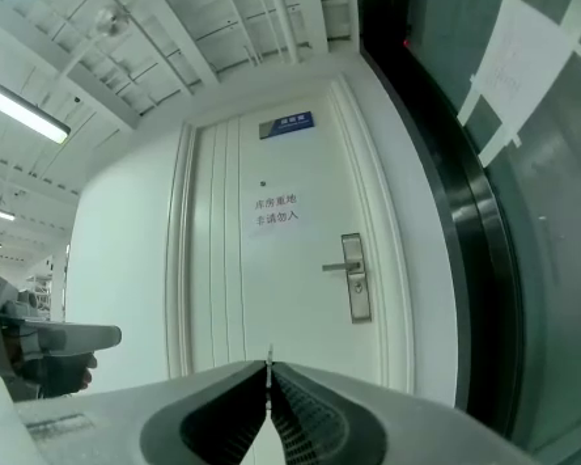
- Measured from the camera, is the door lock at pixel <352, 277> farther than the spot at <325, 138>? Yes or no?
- No
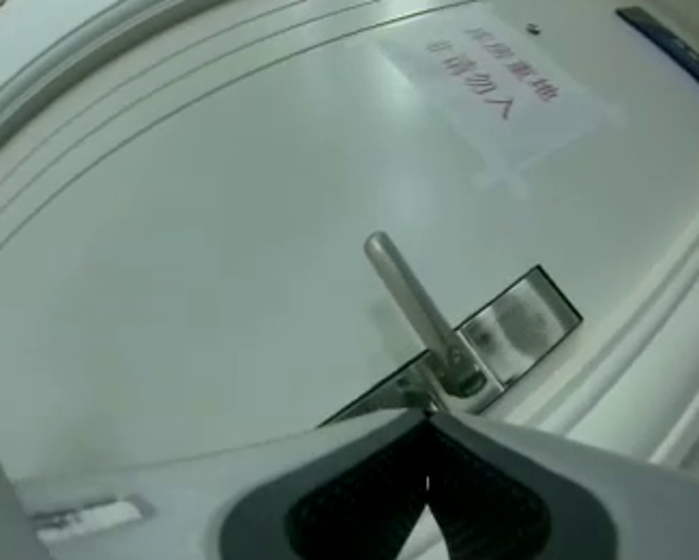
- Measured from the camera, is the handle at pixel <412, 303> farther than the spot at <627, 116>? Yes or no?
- No
